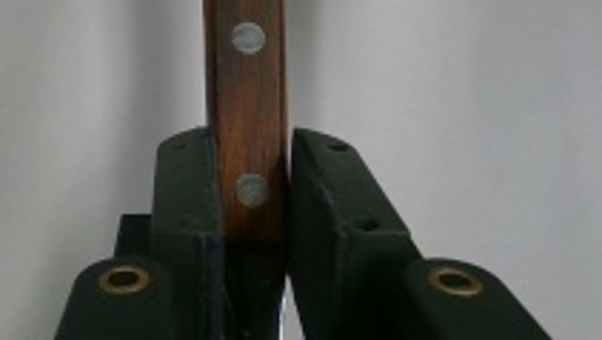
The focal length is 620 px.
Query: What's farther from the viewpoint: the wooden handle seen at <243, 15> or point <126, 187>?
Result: Point <126, 187>
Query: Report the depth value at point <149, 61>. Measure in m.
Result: Approx. 0.152 m
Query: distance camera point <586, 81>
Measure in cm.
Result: Approx. 17.9 cm
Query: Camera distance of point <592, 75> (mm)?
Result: Approx. 180 mm
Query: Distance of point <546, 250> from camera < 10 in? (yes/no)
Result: Yes
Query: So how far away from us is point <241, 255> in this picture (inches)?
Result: Approx. 3.7 in
